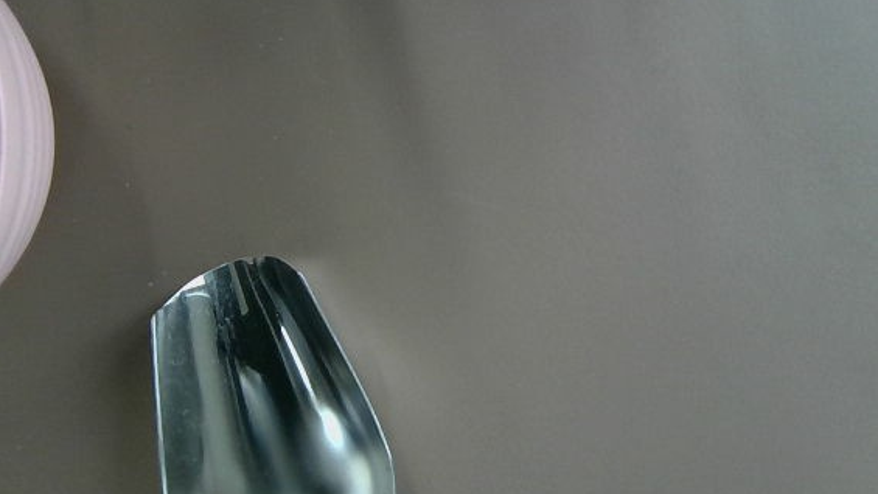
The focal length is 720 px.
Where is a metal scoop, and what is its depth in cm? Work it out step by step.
Location: (275, 457)
Edge pixels: (159, 426), (372, 412)
Size in the image = sqrt((372 - 159)^2 + (426 - 412)^2) = 213 px
Real size: about 9.2 cm
Depth = focal length * real size / size in the image = 720 * 9.2 / 213 = 31.1 cm
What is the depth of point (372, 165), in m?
0.33
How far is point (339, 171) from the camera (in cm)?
33.3
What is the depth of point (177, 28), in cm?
33.1
